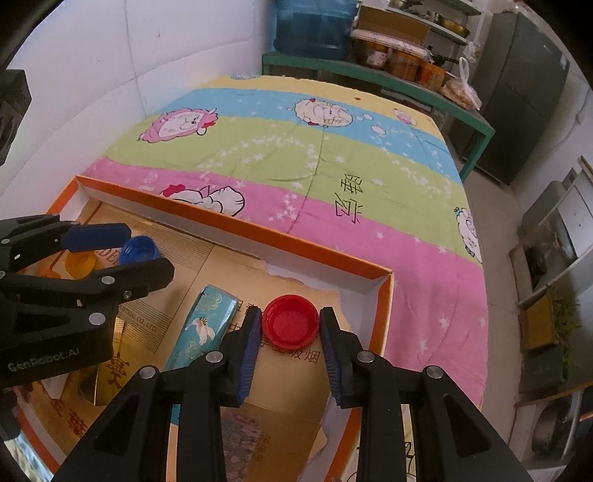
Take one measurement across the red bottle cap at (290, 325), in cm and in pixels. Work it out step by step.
Real span ~ 3.0 cm
Edges: (290, 294), (290, 350)
Span in pixels = 350 - 294 = 56 px
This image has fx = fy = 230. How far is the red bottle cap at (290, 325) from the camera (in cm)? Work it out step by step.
Depth = focal length * real span / span in pixels = 230 * 3.0 / 56 = 12.3 cm
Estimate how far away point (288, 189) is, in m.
0.188
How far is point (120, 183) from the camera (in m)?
0.185
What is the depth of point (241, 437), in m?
0.090
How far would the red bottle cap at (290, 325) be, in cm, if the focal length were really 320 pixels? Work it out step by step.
Depth = focal length * real span / span in pixels = 320 * 3.0 / 56 = 17.1 cm
